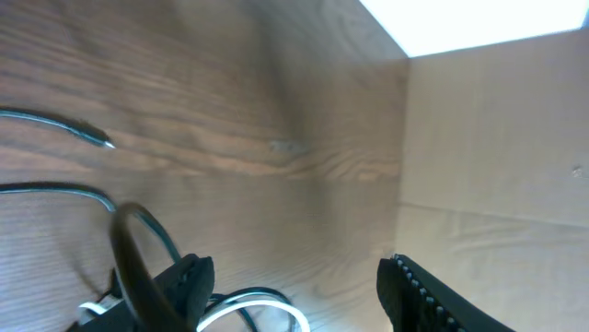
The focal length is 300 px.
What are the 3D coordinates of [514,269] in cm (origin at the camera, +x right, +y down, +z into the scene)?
(49.4, 23.3, 66.9)

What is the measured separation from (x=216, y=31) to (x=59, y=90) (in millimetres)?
163

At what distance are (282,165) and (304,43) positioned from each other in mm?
185

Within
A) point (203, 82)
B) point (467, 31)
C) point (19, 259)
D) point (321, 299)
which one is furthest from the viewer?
point (467, 31)

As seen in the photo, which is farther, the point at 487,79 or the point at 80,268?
the point at 487,79

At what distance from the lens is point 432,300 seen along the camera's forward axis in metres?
0.069

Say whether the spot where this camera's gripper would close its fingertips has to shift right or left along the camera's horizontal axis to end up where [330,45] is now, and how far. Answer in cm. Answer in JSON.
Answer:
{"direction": "right", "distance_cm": 5.9}

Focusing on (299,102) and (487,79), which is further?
(487,79)

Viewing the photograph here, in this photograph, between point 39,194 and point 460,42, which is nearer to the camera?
point 39,194

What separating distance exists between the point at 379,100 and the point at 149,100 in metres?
0.536

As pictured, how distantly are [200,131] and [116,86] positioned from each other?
88 millimetres

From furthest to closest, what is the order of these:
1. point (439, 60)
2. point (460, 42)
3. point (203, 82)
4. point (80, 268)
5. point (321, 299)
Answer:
point (439, 60), point (460, 42), point (321, 299), point (203, 82), point (80, 268)

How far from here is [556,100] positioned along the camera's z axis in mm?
638

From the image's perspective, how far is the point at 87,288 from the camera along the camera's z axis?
23.9cm

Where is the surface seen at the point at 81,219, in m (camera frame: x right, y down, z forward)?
(-0.169, 0.042, 0.232)

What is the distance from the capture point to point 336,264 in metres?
0.572

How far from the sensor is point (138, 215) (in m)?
0.268

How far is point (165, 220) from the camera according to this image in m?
0.288

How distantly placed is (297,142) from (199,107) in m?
0.176

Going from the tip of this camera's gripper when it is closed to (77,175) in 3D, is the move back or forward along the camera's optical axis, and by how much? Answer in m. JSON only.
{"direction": "forward", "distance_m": 0.133}

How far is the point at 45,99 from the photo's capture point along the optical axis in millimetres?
210

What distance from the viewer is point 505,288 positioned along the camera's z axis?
0.678 meters

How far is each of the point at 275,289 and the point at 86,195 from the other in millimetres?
284

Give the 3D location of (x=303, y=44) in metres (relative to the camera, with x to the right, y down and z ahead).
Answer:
(0.010, -0.181, 0.444)

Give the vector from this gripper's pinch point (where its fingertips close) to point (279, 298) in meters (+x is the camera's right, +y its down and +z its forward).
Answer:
(-0.024, 0.159, 0.342)

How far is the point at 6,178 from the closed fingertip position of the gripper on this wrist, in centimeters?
21.8

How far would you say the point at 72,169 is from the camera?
22.5cm
